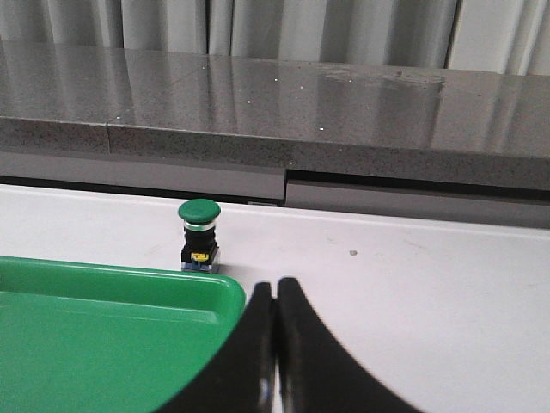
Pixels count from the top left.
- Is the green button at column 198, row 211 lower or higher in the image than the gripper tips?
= Higher
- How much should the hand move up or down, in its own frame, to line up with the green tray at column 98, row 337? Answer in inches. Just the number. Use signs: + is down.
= 6
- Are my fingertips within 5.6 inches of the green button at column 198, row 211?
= No
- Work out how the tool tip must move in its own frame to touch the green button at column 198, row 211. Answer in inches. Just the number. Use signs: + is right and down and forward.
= -3, 3, 10
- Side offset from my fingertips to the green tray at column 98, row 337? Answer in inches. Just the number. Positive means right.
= -6
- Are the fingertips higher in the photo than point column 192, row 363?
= Yes
